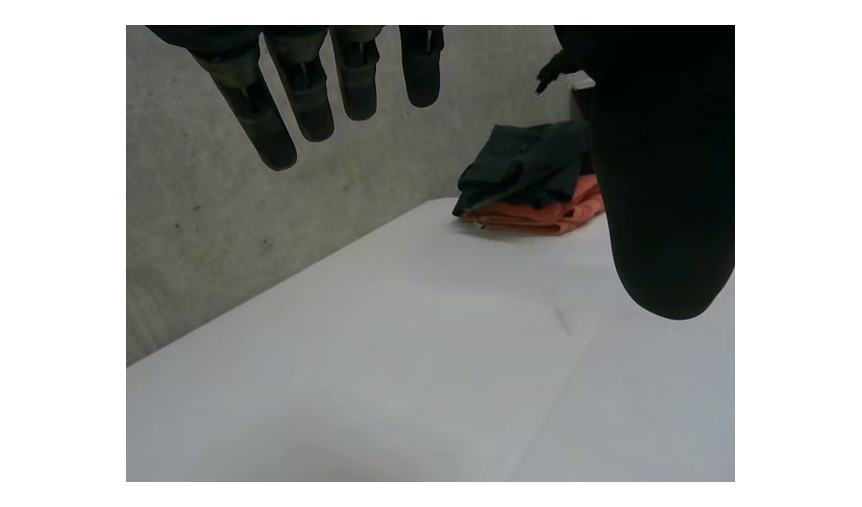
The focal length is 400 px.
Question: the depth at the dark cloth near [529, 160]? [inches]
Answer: 21.8 inches or so.

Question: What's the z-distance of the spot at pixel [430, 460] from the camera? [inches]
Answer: Somewhere near 11.0 inches.

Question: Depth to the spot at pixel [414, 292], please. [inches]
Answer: 20.9 inches or so.

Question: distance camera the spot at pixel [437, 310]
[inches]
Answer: Looks like 18.6 inches.

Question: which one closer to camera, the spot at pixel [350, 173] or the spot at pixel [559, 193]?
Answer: That would be the spot at pixel [559, 193].

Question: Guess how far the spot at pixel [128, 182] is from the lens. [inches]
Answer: 21.1 inches.

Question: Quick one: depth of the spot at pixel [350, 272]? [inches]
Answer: Depth: 26.2 inches.

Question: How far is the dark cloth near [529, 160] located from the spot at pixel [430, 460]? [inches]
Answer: I'd say 16.3 inches.

